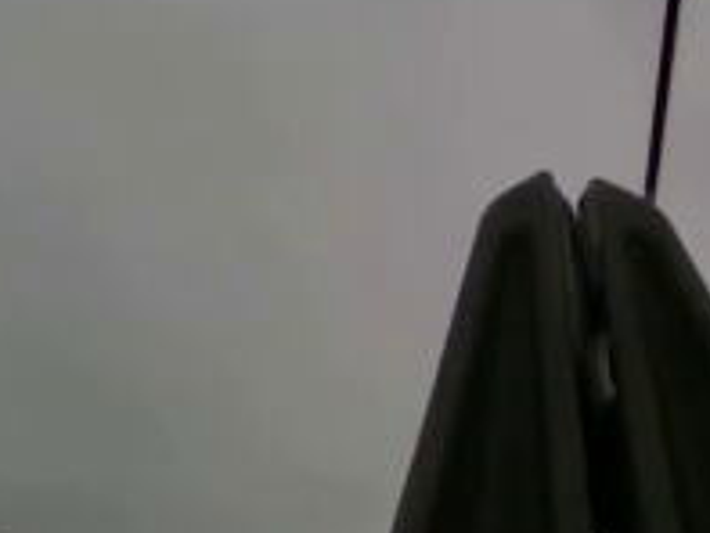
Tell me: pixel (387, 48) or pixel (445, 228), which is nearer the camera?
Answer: Pixel (387, 48)
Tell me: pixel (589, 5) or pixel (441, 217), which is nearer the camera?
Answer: Pixel (589, 5)
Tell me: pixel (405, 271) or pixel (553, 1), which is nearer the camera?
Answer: Pixel (553, 1)
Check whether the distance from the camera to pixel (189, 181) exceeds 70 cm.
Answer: No
